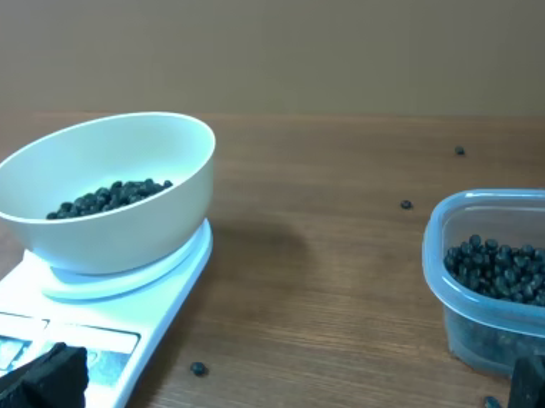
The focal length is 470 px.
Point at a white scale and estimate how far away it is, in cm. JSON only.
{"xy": [106, 314], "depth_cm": 32.3}
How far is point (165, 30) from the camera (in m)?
0.620
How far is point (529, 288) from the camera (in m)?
0.302
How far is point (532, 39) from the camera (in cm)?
51.9
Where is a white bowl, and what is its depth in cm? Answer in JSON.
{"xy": [125, 148], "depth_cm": 41.9}
